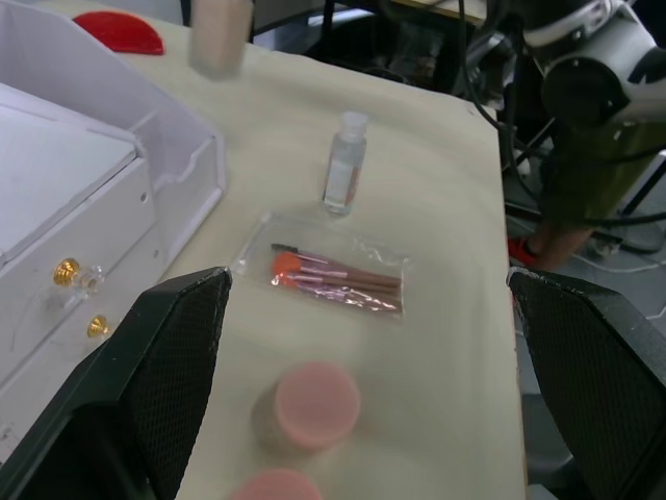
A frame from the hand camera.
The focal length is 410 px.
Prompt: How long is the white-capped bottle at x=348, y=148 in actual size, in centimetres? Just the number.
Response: 10.1

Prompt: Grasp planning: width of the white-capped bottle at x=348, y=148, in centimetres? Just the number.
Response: 3.1

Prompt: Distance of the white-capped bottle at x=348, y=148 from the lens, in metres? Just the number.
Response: 0.374

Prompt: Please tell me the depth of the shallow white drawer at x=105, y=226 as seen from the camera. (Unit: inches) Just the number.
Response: 8.7

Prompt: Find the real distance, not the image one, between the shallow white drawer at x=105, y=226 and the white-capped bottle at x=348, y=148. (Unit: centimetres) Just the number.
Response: 22.1

